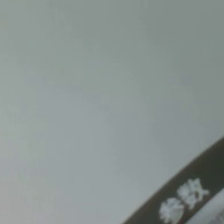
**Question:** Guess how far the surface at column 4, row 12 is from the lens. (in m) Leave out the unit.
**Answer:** 0.106

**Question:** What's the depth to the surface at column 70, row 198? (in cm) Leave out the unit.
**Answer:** 11.3

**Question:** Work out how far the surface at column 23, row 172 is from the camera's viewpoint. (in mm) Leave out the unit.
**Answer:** 111

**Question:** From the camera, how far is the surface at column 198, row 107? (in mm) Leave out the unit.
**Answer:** 114

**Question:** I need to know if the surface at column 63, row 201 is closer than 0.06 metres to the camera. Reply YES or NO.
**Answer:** NO

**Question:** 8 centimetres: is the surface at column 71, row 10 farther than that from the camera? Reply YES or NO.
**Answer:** YES

